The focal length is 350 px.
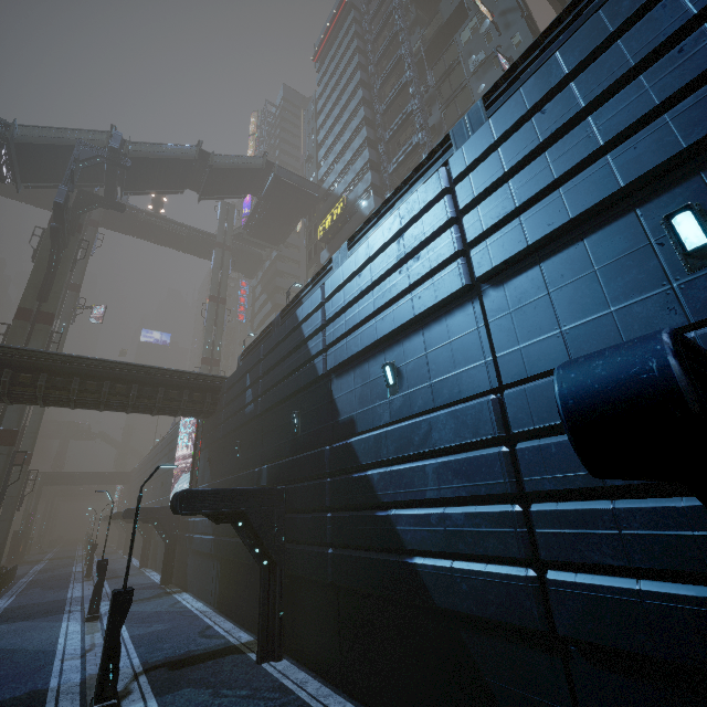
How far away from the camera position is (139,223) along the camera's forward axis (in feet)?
158

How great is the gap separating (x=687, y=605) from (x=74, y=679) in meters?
15.1

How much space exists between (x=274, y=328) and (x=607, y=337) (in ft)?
48.7

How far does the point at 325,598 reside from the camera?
9.93 m

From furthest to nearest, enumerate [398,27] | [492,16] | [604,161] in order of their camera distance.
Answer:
[398,27], [492,16], [604,161]

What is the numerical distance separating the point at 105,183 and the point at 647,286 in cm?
3918

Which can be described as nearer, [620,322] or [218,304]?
[620,322]

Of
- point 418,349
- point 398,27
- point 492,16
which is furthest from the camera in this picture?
point 398,27

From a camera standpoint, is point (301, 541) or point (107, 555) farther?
point (107, 555)

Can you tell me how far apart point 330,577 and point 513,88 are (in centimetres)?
1289

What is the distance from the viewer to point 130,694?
9.23m

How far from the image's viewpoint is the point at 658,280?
493 cm

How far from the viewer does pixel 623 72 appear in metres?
5.63

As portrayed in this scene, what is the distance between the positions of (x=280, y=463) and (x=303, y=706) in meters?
6.82

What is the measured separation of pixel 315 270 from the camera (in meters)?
41.4

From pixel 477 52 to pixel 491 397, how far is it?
32406 mm

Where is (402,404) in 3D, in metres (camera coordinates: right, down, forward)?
(1.22, 1.27, 8.76)

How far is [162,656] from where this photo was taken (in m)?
11.6

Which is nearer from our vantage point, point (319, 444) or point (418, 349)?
point (418, 349)

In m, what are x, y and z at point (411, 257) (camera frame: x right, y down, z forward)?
(1.55, -2.55, 9.42)

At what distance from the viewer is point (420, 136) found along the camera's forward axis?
90.6ft

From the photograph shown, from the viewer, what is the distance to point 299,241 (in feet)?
194

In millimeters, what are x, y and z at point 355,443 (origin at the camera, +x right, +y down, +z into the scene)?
(46, 2479, 9734)
